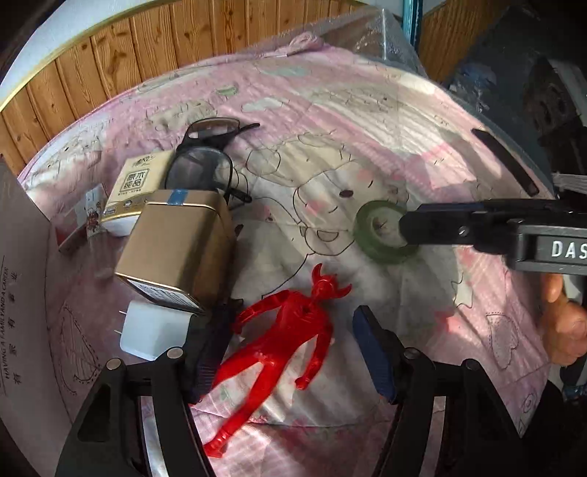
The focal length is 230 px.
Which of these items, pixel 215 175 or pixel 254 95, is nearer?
pixel 215 175

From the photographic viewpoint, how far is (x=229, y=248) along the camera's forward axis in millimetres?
127

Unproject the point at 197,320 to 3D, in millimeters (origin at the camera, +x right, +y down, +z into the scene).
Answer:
(-46, 35, 99)

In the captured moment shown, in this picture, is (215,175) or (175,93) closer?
(215,175)

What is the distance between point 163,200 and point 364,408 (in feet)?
0.498

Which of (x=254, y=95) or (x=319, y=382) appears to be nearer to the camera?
(x=319, y=382)

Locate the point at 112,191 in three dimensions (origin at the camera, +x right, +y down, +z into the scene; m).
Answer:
(-0.147, -0.047, 0.136)

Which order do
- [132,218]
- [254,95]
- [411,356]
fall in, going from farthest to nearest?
[254,95] → [132,218] → [411,356]

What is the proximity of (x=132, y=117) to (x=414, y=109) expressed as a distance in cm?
47.9

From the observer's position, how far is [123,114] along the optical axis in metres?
0.271

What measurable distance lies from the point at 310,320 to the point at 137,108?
0.447m

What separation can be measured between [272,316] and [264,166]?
0.408 feet

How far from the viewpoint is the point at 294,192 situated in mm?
166

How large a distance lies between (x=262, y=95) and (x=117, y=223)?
0.259 meters

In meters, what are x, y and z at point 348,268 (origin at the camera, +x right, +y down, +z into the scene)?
(0.034, 0.012, 0.136)

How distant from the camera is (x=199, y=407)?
9.0 cm

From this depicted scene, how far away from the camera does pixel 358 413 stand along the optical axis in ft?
0.302

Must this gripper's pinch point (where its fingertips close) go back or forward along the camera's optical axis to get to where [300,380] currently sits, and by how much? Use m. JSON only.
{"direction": "back", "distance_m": 0.031}

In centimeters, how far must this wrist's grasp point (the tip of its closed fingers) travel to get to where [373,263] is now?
5.8

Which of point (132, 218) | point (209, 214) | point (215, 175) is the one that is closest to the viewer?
point (209, 214)

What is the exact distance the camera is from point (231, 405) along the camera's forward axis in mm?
92

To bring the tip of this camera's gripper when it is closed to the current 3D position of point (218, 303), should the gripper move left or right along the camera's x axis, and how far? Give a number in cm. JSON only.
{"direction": "left", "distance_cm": 4.0}

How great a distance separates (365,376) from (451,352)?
0.062 m

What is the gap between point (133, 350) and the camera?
0.283 feet

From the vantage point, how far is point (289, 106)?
9.77 inches

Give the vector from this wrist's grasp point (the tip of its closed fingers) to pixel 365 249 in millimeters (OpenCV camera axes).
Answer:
(47, -34, 10)

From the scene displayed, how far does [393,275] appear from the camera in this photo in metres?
0.134
